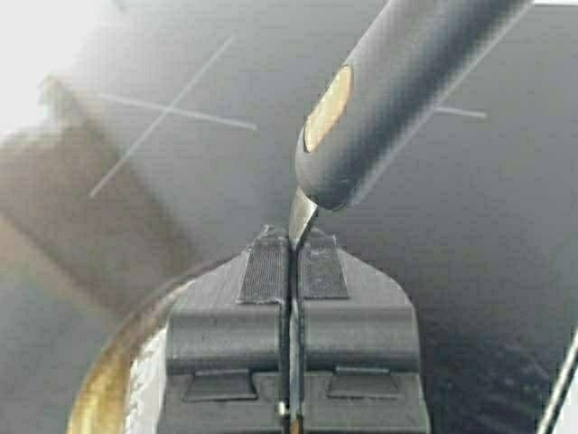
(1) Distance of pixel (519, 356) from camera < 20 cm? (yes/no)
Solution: No
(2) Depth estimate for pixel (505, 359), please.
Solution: 30.7 cm
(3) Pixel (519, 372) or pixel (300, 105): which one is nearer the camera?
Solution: Pixel (519, 372)
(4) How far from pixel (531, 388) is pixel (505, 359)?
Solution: 2.1 cm
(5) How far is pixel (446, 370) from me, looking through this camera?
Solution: 31.7 cm
